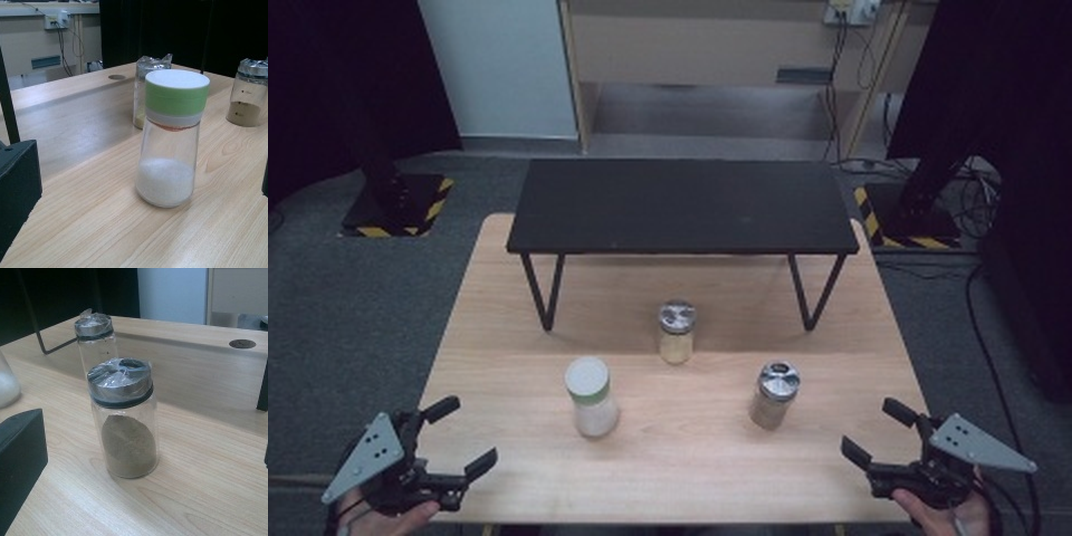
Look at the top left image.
camera range to the green-and-white lid seen at (177, 97) (cm) ... 21.9
pixel (231, 80) camera range (cm) ... 77.1
depth of pixel (38, 239) (cm) ... 24.0
the green-and-white lid seen at (177, 97) → pixel (40, 68) length (cm) ... 174.5
pixel (40, 68) camera range (cm) ... 174.6
Euclidean distance pixel (153, 45) to pixel (38, 239) (cm) ... 148.6
pixel (71, 257) to pixel (228, 200) dist (cm) ... 19.6
foreground pick, pixel (228, 200) vs pixel (153, 45) ... pixel (228, 200)
